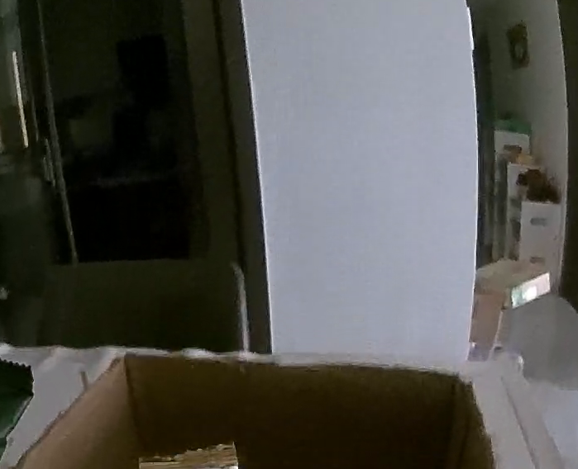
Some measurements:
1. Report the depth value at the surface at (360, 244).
1.41 m
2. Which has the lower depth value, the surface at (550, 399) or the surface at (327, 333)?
the surface at (327, 333)
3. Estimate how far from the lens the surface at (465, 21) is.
1.24 m
